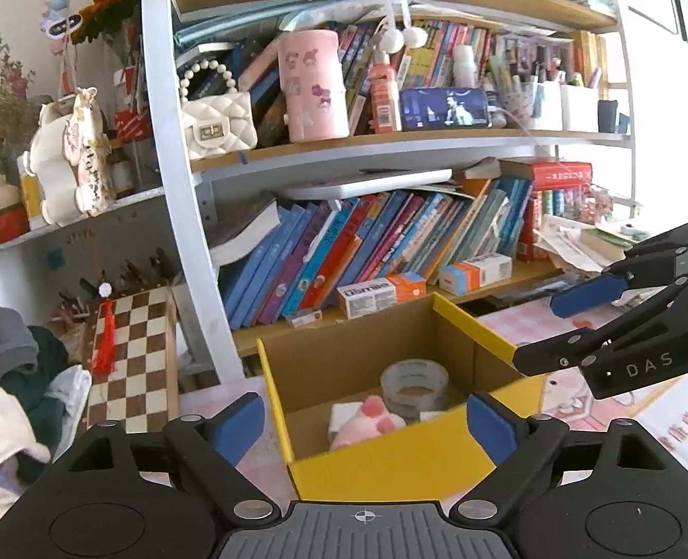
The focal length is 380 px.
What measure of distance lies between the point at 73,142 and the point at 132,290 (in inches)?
10.46

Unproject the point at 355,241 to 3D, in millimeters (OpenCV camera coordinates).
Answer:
(18, -64, 640)

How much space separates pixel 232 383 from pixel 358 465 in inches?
13.57

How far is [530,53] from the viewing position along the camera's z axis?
0.55 m

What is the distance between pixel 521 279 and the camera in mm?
691

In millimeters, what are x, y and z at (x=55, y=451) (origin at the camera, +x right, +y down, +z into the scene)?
(-362, 202, 337)

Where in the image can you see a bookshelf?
[417, 141]

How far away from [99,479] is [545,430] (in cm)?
10.5

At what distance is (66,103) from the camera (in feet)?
1.24

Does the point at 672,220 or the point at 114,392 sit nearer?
the point at 114,392

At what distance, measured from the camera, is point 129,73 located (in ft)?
1.56

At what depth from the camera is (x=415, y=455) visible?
0.905 feet

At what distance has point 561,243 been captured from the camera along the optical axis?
65.7cm

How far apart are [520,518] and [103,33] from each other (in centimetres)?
84.1

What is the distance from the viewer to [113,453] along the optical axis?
7.0 centimetres

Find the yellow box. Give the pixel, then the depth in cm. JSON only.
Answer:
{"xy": [402, 467], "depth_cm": 27.7}

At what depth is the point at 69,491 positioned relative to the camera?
5.3 cm

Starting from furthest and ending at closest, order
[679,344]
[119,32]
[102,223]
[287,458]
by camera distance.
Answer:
[102,223], [119,32], [287,458], [679,344]

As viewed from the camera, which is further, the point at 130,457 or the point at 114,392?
the point at 114,392
